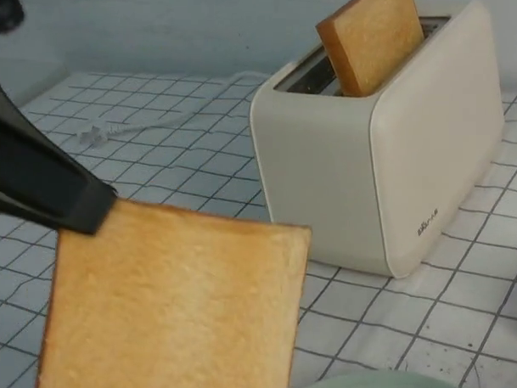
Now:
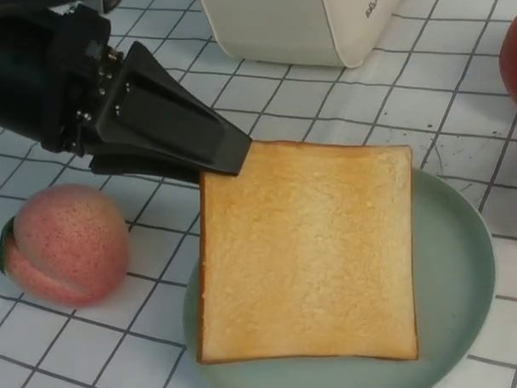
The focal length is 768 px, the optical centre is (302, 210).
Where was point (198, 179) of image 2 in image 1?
moved
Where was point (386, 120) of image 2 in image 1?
[428, 333]
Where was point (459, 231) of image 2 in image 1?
out of view
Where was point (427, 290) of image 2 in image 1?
out of view
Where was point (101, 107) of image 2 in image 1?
moved
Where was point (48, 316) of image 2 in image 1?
out of view
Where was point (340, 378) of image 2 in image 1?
out of view
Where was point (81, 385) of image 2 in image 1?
out of view
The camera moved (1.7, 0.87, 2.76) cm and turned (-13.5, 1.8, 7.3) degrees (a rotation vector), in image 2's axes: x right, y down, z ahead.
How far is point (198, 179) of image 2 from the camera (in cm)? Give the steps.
In image 1: it moved, so can't triangulate
Estimated depth ≈ 42.2 cm
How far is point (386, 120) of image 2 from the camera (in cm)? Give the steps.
In image 1: (428, 333)
Lens distortion: small
With the camera's turn undone = (428, 333) rotated by (13.5, -1.8, -7.3) degrees = (405, 136)
Disparity in x = 405 - 386 = 19 px
Pixels from centre = 405 - 302 = 103 px
Depth = (focal length × move right - pixels from centre × move ahead) / disparity = (768 × 1.7 - 103 × 2.76) / 19 = (1305.6 - 284.28) / 19 = 1021.32 / 19 = 53.8 cm
